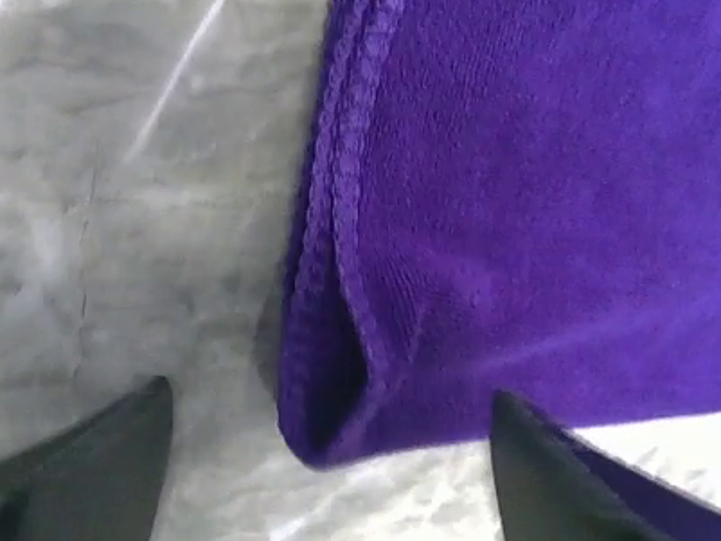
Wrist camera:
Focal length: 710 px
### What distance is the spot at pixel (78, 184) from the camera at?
0.126 m, roughly.

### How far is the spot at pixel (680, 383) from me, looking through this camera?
The depth is 0.238 m.

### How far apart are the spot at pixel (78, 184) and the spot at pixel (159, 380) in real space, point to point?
It's about 0.045 m.

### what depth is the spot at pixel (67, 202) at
Around 0.126 m.

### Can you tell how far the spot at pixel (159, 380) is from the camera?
That's 0.147 m.

